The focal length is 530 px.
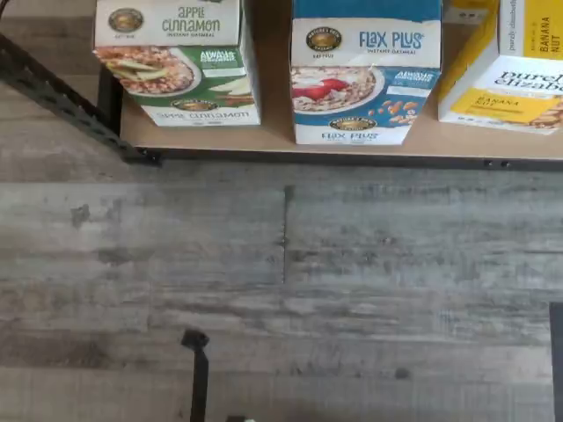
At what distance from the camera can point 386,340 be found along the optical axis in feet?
2.246

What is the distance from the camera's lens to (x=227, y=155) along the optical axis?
67.9 cm

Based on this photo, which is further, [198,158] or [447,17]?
[198,158]

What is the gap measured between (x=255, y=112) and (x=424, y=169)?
9.81 inches

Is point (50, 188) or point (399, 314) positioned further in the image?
point (50, 188)

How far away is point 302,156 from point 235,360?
0.279 meters

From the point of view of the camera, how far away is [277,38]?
651 millimetres

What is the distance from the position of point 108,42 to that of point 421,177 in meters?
0.426

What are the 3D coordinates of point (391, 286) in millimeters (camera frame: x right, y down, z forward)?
(133, 85, 691)

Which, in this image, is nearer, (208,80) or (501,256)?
(208,80)

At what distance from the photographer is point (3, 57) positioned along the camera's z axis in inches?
15.55

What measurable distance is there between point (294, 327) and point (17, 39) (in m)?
0.560

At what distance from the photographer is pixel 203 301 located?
704 millimetres

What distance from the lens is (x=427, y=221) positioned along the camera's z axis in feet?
2.287

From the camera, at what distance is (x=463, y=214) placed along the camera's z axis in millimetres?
696

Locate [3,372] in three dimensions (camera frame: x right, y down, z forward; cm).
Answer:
(-38.0, 20.2, 70.9)

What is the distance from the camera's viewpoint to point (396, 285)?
691mm

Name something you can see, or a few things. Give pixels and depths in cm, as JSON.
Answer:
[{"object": "yellow carton", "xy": [518, 66], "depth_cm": 45.0}, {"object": "green carton", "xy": [171, 61], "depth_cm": 45.9}]
